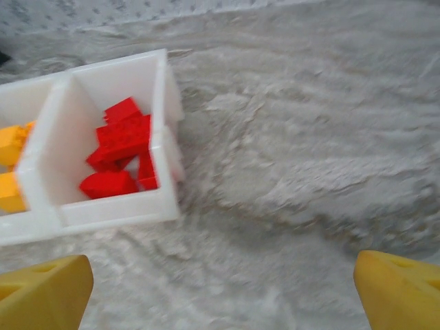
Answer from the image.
The red legos near column 120, row 144 is positioned to the gripper's left.
Along where the gripper points, the separation between its tips and the red legos near column 120, row 144 is 17.9 cm.
